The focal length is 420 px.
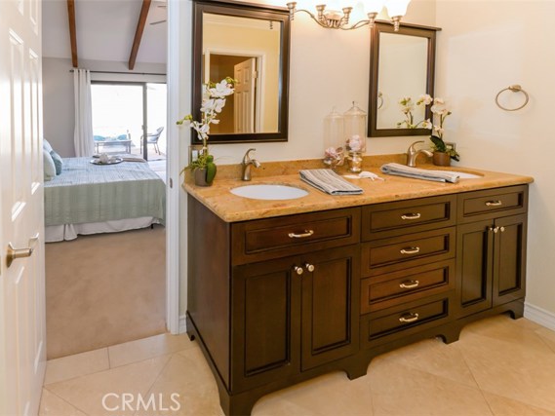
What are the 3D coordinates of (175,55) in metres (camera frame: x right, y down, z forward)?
(-0.53, -0.80, 2.17)

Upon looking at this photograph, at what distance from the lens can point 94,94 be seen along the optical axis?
325 inches

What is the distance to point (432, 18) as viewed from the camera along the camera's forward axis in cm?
296

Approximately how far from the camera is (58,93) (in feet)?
25.3

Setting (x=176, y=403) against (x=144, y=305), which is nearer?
(x=176, y=403)

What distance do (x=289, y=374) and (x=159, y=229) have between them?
3098mm

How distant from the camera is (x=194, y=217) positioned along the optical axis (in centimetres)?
217

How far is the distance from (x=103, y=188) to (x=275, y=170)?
2.49 metres

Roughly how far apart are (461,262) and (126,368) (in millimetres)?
1855

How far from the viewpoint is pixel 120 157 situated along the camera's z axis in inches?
241

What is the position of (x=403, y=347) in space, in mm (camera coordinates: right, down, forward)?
(683, 758, 2302)

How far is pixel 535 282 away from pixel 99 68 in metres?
7.90

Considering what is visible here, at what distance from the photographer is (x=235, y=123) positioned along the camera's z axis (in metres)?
2.33

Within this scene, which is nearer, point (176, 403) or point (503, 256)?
point (176, 403)

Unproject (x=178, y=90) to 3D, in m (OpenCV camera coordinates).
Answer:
(-0.52, -0.62, 2.18)

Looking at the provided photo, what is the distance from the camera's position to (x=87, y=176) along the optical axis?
4519 millimetres

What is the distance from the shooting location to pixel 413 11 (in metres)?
2.87

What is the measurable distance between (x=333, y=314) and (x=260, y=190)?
29.5 inches

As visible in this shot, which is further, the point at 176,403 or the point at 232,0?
the point at 232,0

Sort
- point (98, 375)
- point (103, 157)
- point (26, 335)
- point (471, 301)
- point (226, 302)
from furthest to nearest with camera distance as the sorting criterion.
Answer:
point (103, 157), point (471, 301), point (98, 375), point (226, 302), point (26, 335)

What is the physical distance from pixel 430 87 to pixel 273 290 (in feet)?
6.73

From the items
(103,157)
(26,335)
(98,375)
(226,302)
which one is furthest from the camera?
(103,157)

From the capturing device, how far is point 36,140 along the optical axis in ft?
5.51
